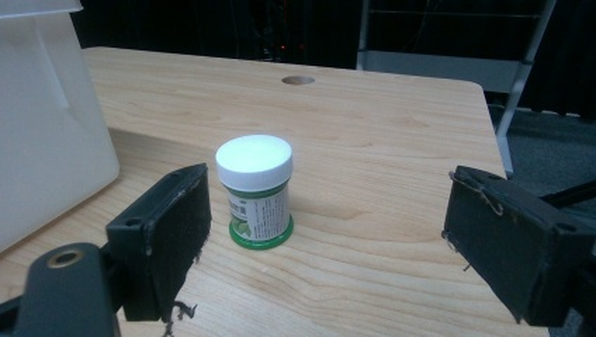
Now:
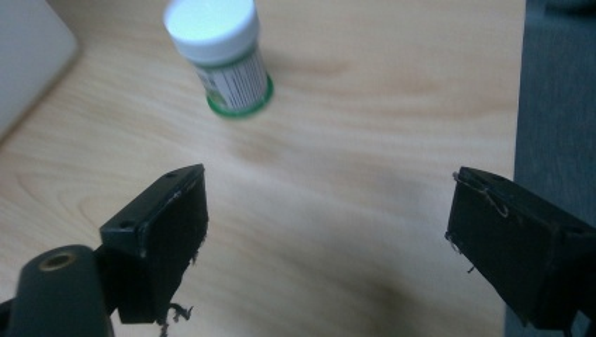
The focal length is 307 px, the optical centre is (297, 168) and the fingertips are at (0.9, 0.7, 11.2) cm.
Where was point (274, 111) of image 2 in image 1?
[294, 246]
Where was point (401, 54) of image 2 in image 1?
[410, 208]
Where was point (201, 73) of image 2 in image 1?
[235, 202]
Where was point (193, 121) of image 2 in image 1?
[211, 248]
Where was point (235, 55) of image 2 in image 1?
[269, 189]
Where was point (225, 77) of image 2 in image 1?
[256, 208]
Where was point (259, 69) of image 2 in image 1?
[285, 207]
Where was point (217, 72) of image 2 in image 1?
[250, 202]
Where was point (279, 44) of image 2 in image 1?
[301, 192]
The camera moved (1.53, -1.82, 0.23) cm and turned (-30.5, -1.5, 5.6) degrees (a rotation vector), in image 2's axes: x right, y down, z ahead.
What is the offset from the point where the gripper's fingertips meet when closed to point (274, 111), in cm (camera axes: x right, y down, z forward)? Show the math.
In image 1: (294, 246)
Lens distortion: small
Corrected for the turn = (294, 246) rotated by (30.5, 1.5, -5.6) degrees = (302, 78)
Disparity in y = 78 - 111 = -33 px
Pixels from centre = 78 - 168 = -90 px
Depth = (focal length * move down - pixels from centre * move ahead) / disparity = (307 * (-1.82) - (-90) * 0.23) / (-33) = (-558.74 - (-20.7)) / (-33) = -538.04 / (-33) = 16.3 cm
Right of the camera = (x - centre x) * depth / focal length = (274 - 297) * 16.3 / 307 = -1.2 cm
Down from the camera = (y - centre y) * depth / focal length = (111 - 168) * 16.3 / 307 = -3.0 cm
Offset = (right, down, depth) - fingertips = (-1.2, -3.0, 16.3) - (0.9, 0.7, 11.2) = (-2.1, -3.7, 5.1) cm
Between the fingers? no
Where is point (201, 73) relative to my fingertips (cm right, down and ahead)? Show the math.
In image 1: (235, 202)
Lens distortion: small
Corrected for the turn = (235, 202) rotated by (30.5, 1.5, -5.6) degrees = (234, 37)
Disparity in y = 37 - 73 = -36 px
Pixels from centre = 37 - 168 = -131 px
Depth = (focal length * move down - pixels from centre * move ahead) / disparity = (307 * (-1.82) - (-131) * 0.23) / (-36) = (-558.74 - (-30.13)) / (-36) = -528.61 / (-36) = 14.7 cm
Right of the camera = (x - centre x) * depth / focal length = (201 - 297) * 14.7 / 307 = -4.6 cm
Down from the camera = (y - centre y) * depth / focal length = (73 - 168) * 14.7 / 307 = -4.5 cm
Offset = (right, down, depth) - fingertips = (-4.6, -4.5, 14.7) - (0.9, 0.7, 11.2) = (-5.5, -5.2, 3.5) cm
Between the fingers? no
